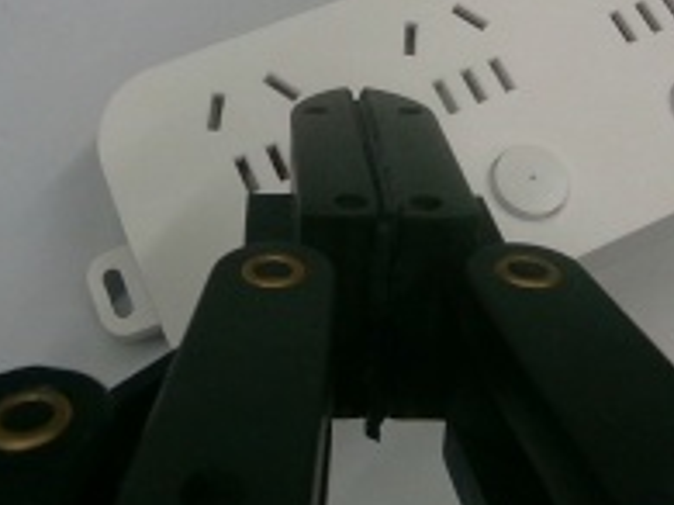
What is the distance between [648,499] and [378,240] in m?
0.040

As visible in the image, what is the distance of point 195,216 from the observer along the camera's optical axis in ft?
0.449

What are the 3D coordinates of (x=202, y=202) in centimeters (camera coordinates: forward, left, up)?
(13.8, 2.5, 0.9)

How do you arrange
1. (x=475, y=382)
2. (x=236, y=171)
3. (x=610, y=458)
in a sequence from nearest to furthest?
(x=610, y=458)
(x=475, y=382)
(x=236, y=171)

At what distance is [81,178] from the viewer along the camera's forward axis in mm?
169

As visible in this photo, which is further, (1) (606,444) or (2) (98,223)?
(2) (98,223)

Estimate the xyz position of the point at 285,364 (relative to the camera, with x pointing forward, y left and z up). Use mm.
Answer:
(63, 4, -9)

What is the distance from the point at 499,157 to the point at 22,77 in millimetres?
114

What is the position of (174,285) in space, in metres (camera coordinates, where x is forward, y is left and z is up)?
(0.133, 0.029, -0.006)

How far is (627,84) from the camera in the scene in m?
0.152

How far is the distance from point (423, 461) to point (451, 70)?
0.080 m

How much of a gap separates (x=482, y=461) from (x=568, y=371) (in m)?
0.018

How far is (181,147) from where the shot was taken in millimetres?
140

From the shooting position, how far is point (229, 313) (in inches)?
2.73

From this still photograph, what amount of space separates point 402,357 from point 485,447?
0.56 inches

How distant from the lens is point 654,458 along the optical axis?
0.175 feet

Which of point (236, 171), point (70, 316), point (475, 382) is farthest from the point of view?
point (70, 316)

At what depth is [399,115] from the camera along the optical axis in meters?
0.105

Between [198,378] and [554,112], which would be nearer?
[198,378]

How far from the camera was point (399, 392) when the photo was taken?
0.085 meters

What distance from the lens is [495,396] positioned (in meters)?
0.070

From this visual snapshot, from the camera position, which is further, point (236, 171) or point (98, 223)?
point (98, 223)
